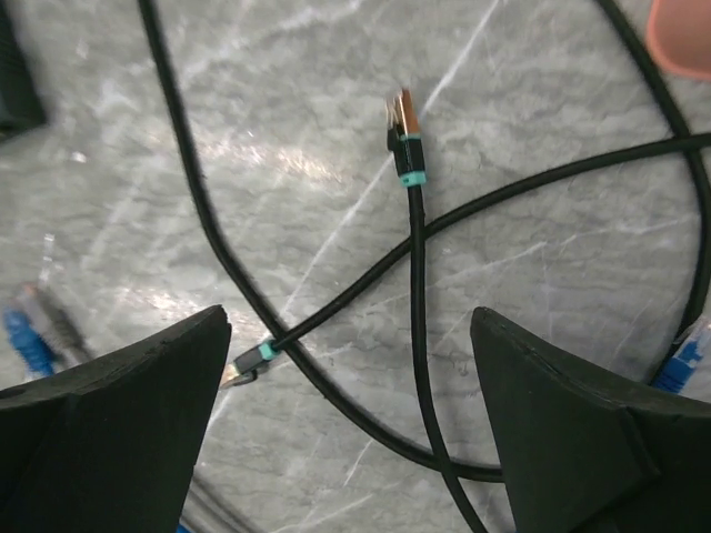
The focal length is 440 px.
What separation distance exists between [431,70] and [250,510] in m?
0.246

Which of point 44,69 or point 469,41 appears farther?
point 44,69

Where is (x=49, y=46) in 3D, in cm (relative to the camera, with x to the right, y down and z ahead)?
(-16.9, -11.7, 23.2)

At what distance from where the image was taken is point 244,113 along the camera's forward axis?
0.221 m

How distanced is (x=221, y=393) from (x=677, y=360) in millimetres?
217

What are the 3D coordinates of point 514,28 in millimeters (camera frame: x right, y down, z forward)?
(71, -111, 203)

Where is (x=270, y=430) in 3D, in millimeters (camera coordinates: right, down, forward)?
(-49, 87, 230)

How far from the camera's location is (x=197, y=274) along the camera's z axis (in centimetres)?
23.0

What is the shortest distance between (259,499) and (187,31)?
248 millimetres

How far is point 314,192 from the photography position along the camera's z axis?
0.219 m

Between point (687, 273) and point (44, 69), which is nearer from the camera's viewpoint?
point (687, 273)

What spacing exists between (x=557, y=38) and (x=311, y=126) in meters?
0.122

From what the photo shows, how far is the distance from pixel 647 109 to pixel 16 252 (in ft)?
1.095

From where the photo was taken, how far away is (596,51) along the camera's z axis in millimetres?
199

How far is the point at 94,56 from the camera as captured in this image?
0.229m

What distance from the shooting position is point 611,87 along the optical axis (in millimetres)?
200

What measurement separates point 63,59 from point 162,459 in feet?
0.761

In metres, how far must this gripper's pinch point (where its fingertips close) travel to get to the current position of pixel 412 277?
0.067

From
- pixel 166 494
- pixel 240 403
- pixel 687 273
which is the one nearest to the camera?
pixel 166 494

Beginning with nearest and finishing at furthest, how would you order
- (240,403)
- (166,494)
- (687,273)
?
(166,494) → (687,273) → (240,403)

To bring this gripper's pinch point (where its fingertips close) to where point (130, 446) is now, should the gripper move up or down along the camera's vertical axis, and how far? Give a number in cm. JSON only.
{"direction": "down", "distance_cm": 1.9}

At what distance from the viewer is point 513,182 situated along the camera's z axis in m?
0.208

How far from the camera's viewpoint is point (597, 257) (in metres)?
0.205

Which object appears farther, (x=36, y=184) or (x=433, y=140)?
(x=36, y=184)

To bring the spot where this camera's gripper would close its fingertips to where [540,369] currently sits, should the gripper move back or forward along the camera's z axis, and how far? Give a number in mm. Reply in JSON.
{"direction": "back", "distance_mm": 57}

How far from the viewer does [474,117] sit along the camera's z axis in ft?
0.682

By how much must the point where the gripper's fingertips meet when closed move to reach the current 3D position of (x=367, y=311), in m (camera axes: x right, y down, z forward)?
(0.007, 0.005, 0.071)
